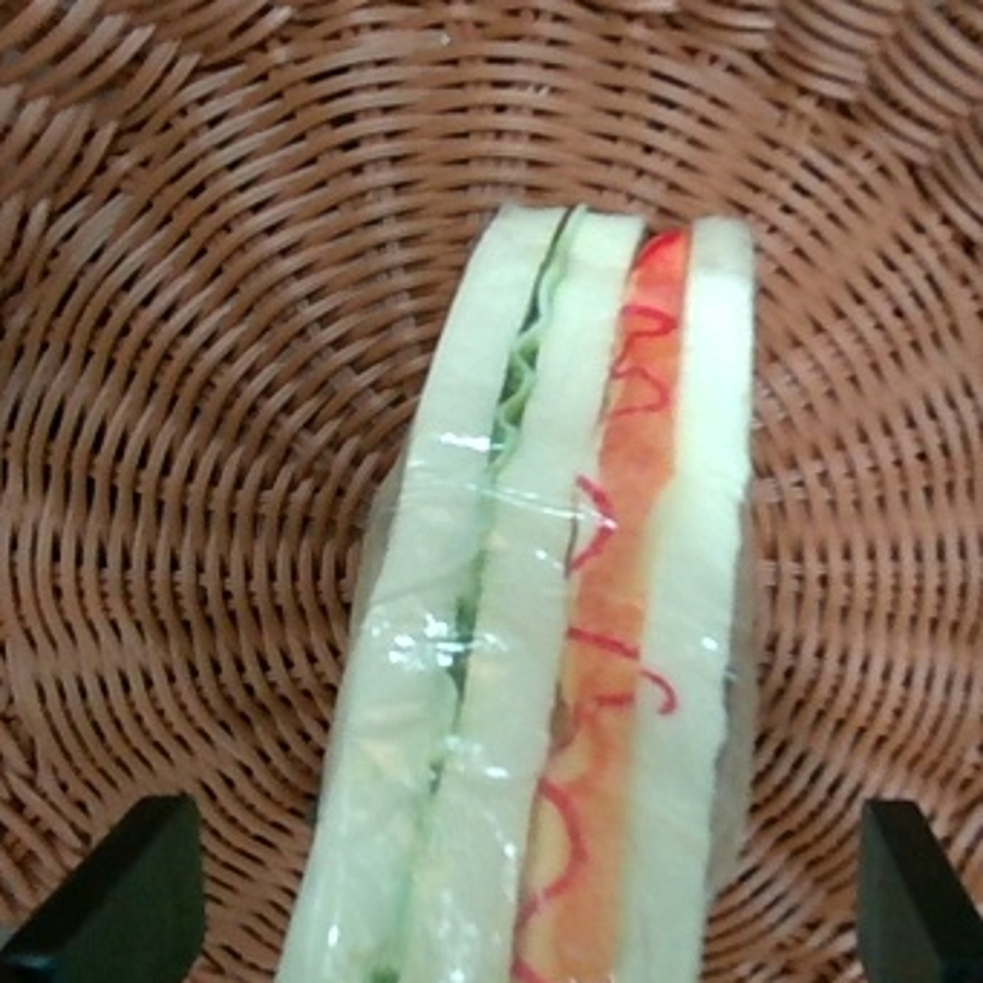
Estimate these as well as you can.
### What is the two-direction offset between the gripper axis and the wrapped sandwich (m)? Use a full sentence.
Lining the jaws up with the wrapped sandwich requires a translation of 0.004 meters to the right and 0.021 meters up.

